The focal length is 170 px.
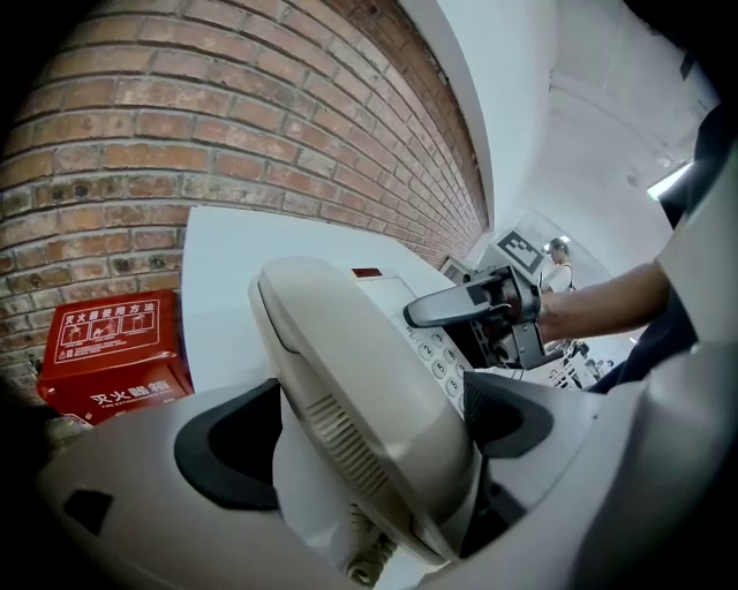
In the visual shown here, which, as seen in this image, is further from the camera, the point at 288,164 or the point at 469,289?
the point at 288,164

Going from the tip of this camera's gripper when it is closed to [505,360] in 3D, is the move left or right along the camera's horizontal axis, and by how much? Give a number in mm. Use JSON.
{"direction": "right", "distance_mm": 135}

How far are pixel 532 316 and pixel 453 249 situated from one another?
1933 millimetres

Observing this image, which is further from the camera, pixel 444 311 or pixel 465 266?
pixel 465 266

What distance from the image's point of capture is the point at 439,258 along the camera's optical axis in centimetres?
166.7

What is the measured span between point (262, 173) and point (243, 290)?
0.321 m

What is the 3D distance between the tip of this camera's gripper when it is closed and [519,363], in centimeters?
14.1

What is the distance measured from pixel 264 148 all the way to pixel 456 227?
5.081 feet

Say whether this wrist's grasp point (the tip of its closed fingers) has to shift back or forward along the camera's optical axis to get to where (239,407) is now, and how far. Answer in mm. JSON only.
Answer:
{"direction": "back", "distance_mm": 63}

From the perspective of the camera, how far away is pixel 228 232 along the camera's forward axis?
0.249 m

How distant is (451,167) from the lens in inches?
30.92

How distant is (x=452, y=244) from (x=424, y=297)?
1792 millimetres

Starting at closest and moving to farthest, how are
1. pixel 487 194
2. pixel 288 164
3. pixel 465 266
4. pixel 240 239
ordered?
pixel 240 239
pixel 288 164
pixel 487 194
pixel 465 266

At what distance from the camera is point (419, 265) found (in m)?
0.659

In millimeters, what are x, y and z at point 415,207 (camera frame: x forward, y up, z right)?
(829, 432, 227)

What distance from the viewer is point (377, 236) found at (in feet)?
2.366

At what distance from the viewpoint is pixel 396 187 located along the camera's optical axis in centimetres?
64.2

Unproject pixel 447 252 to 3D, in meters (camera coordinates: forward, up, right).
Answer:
(1.739, 0.415, 0.811)

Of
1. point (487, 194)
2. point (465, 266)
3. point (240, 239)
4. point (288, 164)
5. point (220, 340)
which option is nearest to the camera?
point (220, 340)

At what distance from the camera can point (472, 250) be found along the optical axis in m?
2.590

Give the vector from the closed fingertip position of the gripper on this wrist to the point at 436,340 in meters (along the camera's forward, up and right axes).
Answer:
(0.038, 0.010, 0.050)

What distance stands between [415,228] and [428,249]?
0.401 metres

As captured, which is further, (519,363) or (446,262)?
(446,262)

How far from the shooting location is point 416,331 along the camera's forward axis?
147mm

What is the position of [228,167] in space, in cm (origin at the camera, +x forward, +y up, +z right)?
(25.9, 26.3, -30.1)

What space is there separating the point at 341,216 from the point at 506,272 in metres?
0.540

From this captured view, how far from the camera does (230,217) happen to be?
0.288 meters
